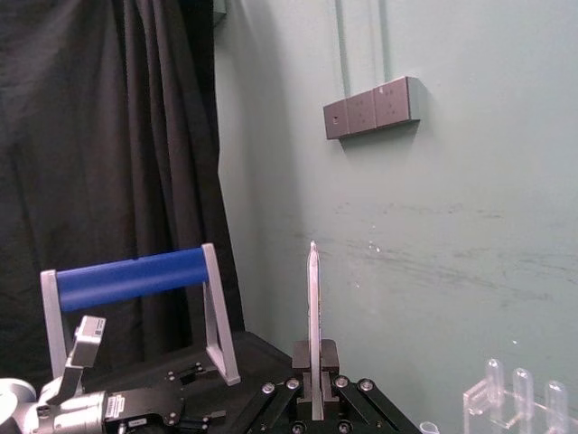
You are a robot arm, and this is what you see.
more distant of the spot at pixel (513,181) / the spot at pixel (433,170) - the spot at pixel (433,170)
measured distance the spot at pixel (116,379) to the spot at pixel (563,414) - 80.2 cm
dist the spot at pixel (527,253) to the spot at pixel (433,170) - 23.4 cm
